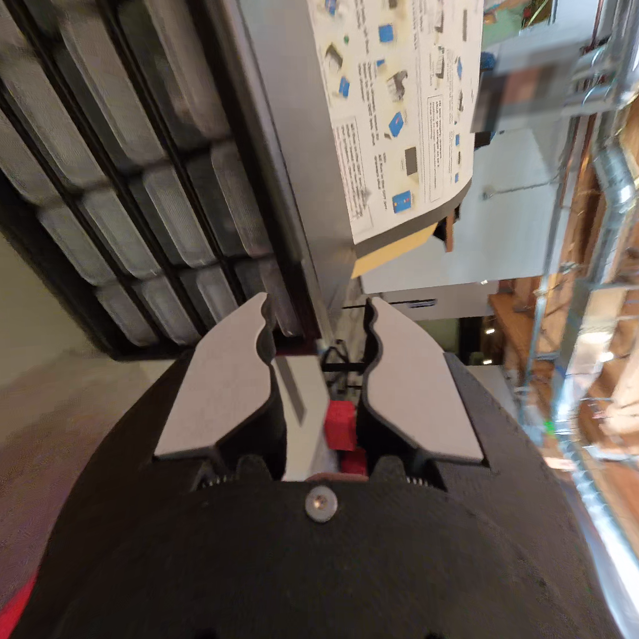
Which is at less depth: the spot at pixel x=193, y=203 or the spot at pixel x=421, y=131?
The spot at pixel x=193, y=203.
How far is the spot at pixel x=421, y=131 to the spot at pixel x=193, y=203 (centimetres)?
About 34.0 cm.
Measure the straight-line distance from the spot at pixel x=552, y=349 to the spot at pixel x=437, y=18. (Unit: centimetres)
About 595.9 cm.
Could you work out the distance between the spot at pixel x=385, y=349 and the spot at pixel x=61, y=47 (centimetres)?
About 20.7 cm.
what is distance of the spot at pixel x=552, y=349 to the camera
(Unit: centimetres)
About 469.4 cm.
